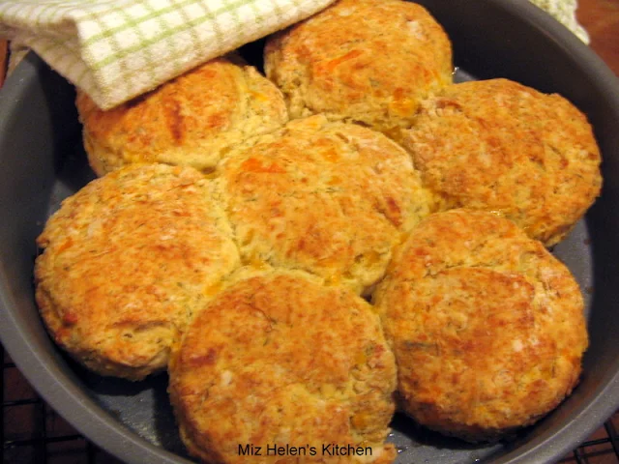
### Not the length, the width: how wide is the round baked biscuit at pixel [481, 326]? Measure in mm.
Somewhere near 71 millimeters.

### How much distance separates the camera from the round baked biscuit at pixel [481, 326]? Measure in mm.
262 millimeters, roughly.

